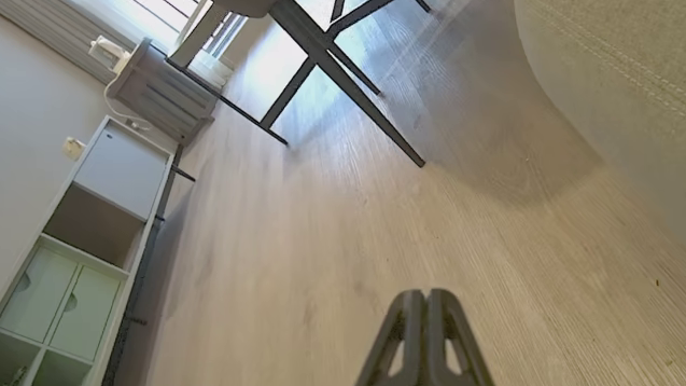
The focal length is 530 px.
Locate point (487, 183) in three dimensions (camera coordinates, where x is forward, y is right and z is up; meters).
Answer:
(0.899, 0.250, 0.016)

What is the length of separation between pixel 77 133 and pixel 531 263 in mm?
3079

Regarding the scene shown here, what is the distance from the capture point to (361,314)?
3.334ft

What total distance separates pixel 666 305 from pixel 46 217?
2106mm

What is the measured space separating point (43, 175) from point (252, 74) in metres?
1.211

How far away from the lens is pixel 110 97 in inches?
136.59

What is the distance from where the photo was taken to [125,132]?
2853mm

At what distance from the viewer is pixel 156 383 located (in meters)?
1.780

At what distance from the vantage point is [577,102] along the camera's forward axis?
36.1 centimetres

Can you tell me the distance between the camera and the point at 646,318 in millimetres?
533

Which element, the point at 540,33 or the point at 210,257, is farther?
the point at 210,257

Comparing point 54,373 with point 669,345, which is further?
point 54,373

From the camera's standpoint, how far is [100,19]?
3.648 m

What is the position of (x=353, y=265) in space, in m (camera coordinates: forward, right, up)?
(1.137, 0.025, -0.156)

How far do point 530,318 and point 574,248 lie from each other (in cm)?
11.0

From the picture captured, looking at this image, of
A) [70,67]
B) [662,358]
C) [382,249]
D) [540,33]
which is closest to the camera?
[540,33]

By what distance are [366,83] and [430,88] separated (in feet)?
1.082

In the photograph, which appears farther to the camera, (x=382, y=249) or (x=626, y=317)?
(x=382, y=249)

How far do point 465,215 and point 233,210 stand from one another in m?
1.383

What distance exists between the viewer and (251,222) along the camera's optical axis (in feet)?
6.131

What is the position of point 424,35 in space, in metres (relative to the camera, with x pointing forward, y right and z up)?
(1.488, 0.231, 0.439)

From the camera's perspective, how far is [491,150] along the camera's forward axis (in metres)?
0.941

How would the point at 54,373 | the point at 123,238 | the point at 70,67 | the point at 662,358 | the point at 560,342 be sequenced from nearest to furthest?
the point at 662,358, the point at 560,342, the point at 54,373, the point at 123,238, the point at 70,67
